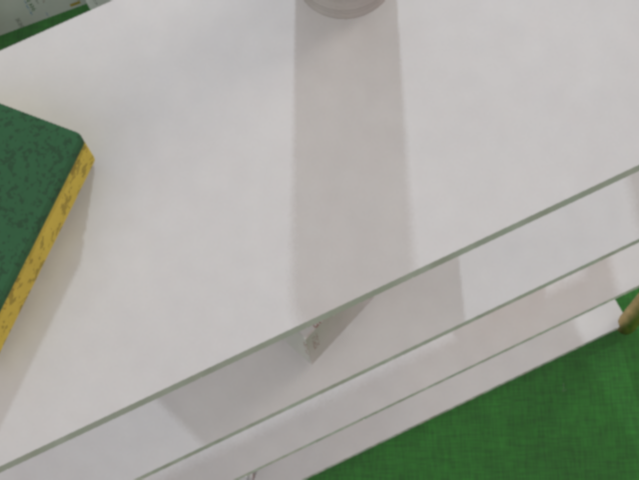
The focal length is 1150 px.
The spot at pixel (454, 195) sits 446 millimetres from the camera.
Of the two, the spot at pixel (237, 436) and the spot at pixel (619, 113), the farther is the spot at pixel (237, 436).
From where the picture was taken, the spot at pixel (514, 374) is about 835 millimetres away.
Ranking the spot at pixel (494, 365) and the spot at pixel (111, 248) by depth, the farther comes out as the spot at pixel (494, 365).
From the look of it, the spot at pixel (273, 465) is 823 millimetres from the camera.
The spot at pixel (273, 465) lies at a distance from the spot at pixel (237, 436) of about 137 millimetres.
